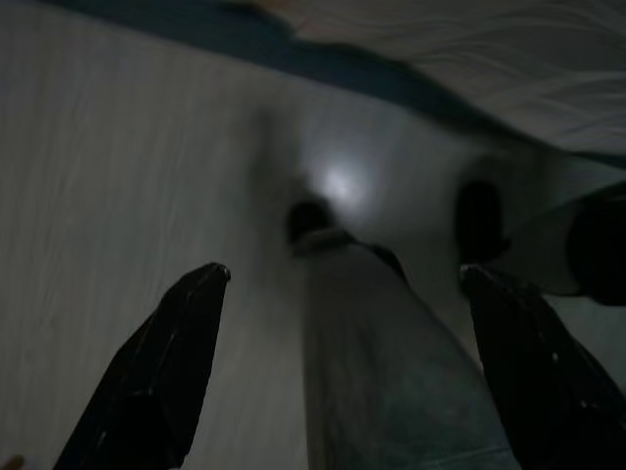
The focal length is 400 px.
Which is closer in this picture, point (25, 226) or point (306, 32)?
point (306, 32)

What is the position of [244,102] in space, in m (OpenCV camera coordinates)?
(-0.105, -0.192, 0.576)

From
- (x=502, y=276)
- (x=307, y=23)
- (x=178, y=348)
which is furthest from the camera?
(x=307, y=23)

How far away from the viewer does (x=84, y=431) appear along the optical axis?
6.1cm

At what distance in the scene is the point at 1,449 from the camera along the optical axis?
0.664m

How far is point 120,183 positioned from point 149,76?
0.532 ft

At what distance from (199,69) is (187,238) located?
24.9cm

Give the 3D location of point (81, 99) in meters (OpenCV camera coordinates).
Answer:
(-0.343, -0.197, 0.575)

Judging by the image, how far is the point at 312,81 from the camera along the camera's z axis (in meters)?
0.567

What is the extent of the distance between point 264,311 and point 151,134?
1.042 feet

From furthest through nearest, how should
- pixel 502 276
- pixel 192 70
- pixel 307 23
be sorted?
pixel 192 70, pixel 307 23, pixel 502 276

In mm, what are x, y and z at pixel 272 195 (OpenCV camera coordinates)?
(-66, -58, 600)

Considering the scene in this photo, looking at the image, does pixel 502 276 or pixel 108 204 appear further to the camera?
pixel 108 204

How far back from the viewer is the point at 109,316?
628 mm

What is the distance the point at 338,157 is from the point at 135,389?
550 millimetres

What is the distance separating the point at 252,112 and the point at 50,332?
47.7 centimetres

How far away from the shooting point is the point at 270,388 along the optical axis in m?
0.647

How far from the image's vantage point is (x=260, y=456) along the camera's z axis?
2.185 feet

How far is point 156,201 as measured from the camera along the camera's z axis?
0.598 metres

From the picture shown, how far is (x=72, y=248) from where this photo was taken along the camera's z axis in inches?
24.00

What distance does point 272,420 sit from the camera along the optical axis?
659mm

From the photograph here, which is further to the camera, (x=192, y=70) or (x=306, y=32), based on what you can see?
(x=192, y=70)

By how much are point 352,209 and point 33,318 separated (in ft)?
1.756
